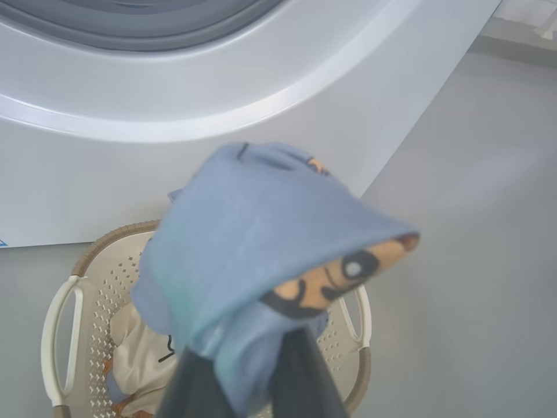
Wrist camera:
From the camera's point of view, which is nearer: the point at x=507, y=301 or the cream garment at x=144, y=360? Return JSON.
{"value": "cream garment at x=144, y=360"}

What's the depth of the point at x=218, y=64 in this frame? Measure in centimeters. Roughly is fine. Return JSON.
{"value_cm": 23}

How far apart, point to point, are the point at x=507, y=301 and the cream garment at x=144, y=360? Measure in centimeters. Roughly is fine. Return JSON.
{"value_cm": 57}

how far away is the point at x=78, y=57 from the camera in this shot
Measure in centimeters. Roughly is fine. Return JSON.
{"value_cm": 20}

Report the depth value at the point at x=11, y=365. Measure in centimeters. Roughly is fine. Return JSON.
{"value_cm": 32}

